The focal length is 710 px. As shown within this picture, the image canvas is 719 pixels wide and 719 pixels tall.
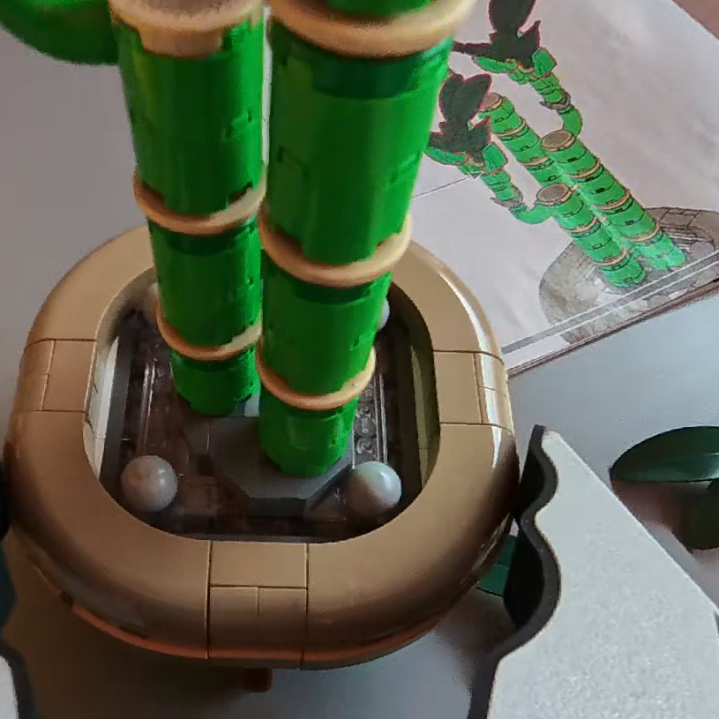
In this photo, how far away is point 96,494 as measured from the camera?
0.114 m

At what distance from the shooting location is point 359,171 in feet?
0.243

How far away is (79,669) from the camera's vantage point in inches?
5.65

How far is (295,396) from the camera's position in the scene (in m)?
0.102

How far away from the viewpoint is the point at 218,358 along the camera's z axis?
0.114m

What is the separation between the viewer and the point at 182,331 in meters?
0.110

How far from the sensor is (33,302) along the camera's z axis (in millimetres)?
202

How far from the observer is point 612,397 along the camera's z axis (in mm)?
209
